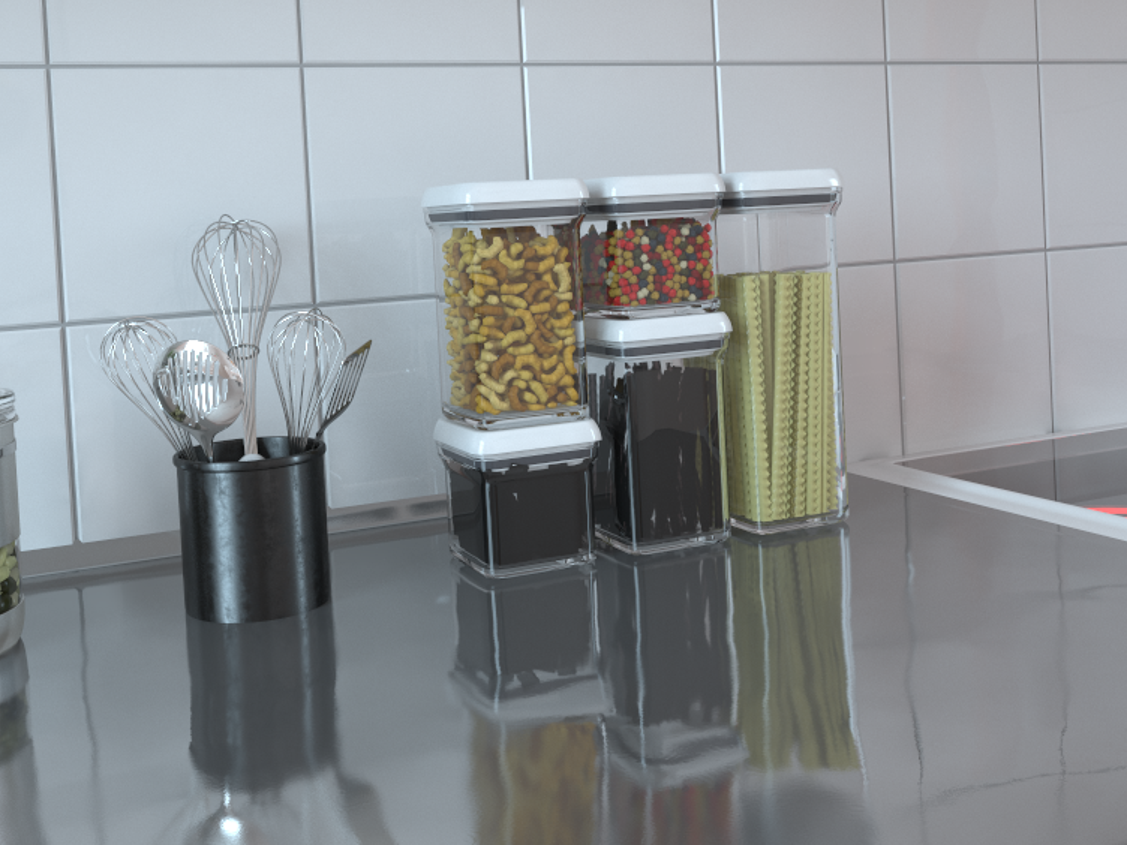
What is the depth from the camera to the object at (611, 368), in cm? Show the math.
Edges: (441, 374), (839, 374)
True size parallel to the image plane ≈ 28.6 cm
Size in pixels = 839 - 441 = 398 px
Focal length ≈ 1330 px
Depth = focal length × true size / size in pixels = 1330 × 28.6 / 398 = 95.6 cm
